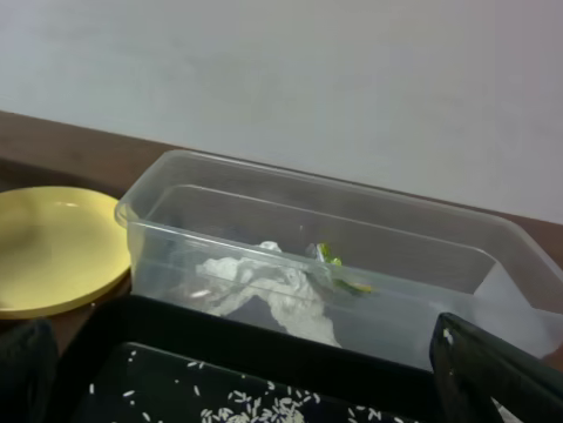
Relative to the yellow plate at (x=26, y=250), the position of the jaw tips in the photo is lower.
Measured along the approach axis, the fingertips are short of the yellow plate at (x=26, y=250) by 23.2 cm.
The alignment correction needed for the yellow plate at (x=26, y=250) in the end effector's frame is 19.7 cm left and 11.0 cm down.
